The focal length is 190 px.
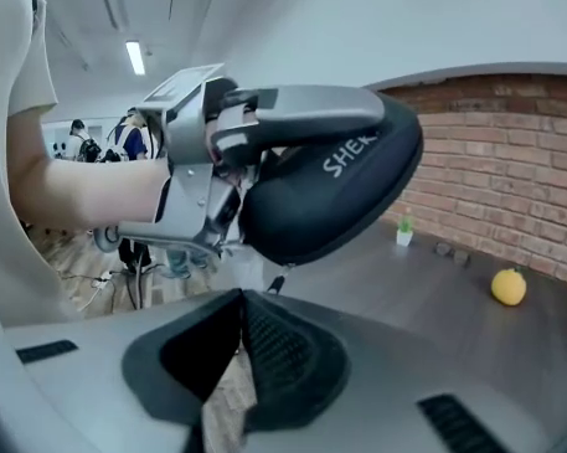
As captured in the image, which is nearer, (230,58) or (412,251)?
(412,251)

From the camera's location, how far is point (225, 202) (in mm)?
115

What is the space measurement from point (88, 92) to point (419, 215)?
612.2 cm

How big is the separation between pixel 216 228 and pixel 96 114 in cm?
534.0

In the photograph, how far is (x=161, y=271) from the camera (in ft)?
4.929

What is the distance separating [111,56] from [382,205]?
15.564 feet

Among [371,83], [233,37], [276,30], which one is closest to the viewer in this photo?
[371,83]

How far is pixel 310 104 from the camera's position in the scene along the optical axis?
10.5 cm

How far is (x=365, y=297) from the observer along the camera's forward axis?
414 mm

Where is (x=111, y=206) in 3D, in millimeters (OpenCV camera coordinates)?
(-152, -13, 122)

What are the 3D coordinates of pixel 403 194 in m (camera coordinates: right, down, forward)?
(0.586, -0.138, 0.848)

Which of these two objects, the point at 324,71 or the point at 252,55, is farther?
the point at 252,55

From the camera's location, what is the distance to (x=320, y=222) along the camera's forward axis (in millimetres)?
119

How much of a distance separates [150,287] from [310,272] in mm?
1442

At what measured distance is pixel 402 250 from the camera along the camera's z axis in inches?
25.27

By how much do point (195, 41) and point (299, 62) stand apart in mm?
2667

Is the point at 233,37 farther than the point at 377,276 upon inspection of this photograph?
Yes

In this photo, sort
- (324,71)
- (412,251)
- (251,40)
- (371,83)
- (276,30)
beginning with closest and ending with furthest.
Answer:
(412,251) < (371,83) < (324,71) < (276,30) < (251,40)

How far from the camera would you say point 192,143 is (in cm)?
10.2

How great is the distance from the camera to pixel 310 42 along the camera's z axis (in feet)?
2.900

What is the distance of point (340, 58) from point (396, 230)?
3.044 feet

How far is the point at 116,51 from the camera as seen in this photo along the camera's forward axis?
1591 millimetres

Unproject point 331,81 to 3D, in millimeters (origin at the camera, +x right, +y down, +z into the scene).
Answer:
(309, -797, 870)
